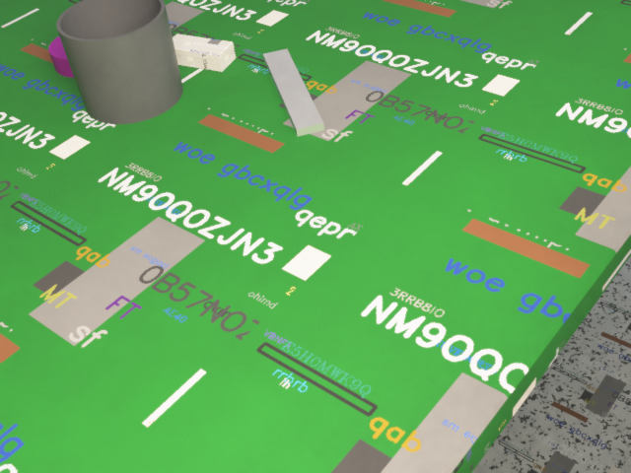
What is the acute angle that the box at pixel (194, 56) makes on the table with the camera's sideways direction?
25 deg.
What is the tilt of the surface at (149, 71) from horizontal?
89 deg.
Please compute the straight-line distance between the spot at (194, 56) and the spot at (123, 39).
10.6 centimeters.
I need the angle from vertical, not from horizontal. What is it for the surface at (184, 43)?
90 deg.
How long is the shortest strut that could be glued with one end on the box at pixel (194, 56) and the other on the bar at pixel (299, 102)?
2.7 centimeters.
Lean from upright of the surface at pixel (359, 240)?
90 deg.
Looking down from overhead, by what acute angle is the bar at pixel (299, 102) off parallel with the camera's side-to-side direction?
76 deg.
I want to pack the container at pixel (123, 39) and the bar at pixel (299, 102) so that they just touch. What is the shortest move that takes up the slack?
7.6 centimeters.
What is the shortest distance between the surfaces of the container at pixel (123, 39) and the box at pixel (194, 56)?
1.4 centimeters.
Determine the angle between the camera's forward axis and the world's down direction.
49 deg.
